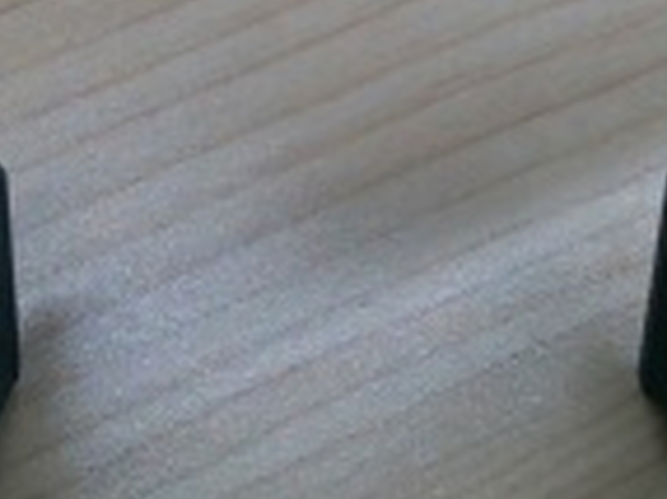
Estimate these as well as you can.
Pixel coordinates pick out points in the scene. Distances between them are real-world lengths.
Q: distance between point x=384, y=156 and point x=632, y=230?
2.9 centimeters
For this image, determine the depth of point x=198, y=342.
10.8 centimeters
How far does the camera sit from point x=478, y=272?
11.4 centimeters
